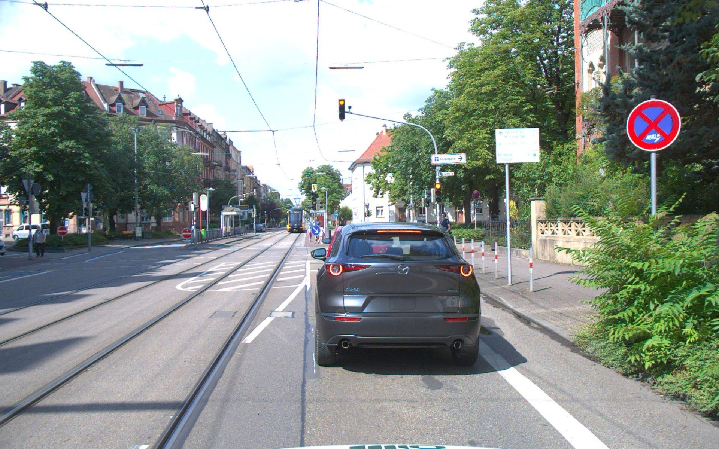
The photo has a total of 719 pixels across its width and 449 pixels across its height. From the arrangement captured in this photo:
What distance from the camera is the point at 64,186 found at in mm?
44695

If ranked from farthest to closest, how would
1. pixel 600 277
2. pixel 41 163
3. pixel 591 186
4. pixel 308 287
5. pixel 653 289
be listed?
1. pixel 41 163
2. pixel 591 186
3. pixel 308 287
4. pixel 600 277
5. pixel 653 289

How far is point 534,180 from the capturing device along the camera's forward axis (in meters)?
21.8

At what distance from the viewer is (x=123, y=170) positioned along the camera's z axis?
53896mm

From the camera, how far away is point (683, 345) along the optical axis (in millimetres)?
5835

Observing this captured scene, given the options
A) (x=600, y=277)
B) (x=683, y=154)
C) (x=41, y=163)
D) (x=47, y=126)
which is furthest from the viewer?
(x=47, y=126)

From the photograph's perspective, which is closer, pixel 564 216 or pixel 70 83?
pixel 564 216

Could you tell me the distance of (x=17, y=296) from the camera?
1434 centimetres

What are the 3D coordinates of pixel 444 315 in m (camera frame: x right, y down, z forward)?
(0.78, 0.90, 5.98)

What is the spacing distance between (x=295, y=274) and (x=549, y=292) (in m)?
8.17

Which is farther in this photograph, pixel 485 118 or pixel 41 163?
pixel 41 163

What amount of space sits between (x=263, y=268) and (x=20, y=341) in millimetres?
12287

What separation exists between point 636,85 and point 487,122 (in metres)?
20.7

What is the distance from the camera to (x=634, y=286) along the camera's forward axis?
6195 millimetres

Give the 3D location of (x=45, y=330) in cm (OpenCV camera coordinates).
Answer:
(-482, 158, 912)

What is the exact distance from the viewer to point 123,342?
808 centimetres

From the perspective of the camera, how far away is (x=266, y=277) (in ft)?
55.0

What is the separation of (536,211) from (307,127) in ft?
41.6

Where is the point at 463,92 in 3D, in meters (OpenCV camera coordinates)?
(5.50, -6.81, 33.82)

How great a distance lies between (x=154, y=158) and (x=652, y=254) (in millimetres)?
60464

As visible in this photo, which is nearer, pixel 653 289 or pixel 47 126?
pixel 653 289

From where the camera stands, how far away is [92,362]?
22.5 feet

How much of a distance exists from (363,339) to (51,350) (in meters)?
4.14
